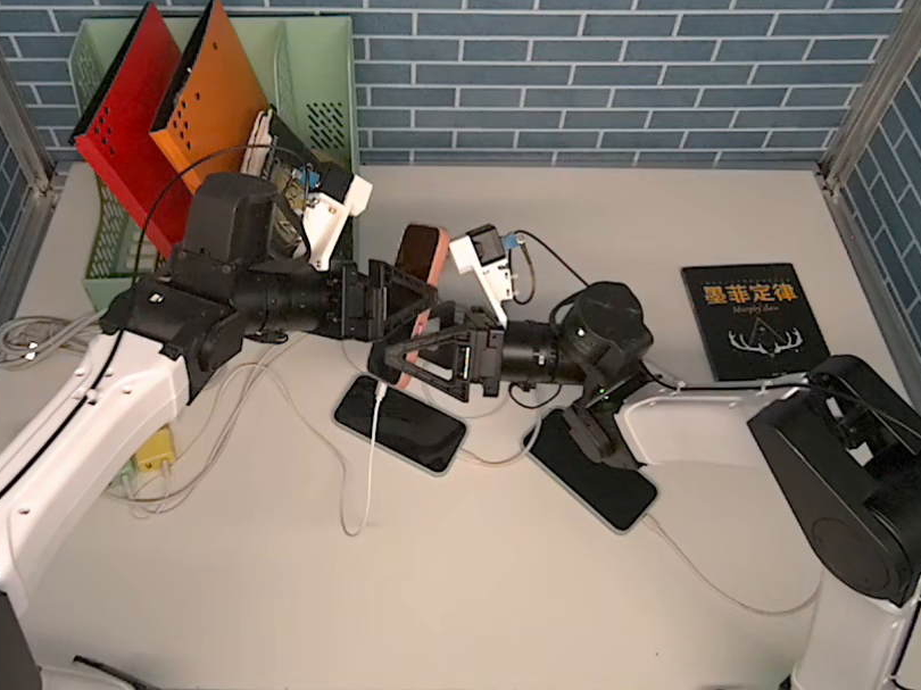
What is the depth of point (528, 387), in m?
0.77
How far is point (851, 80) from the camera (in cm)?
115.8
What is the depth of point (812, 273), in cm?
112.2
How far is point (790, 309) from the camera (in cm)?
106.4
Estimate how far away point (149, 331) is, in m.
0.56
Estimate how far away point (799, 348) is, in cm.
102.5
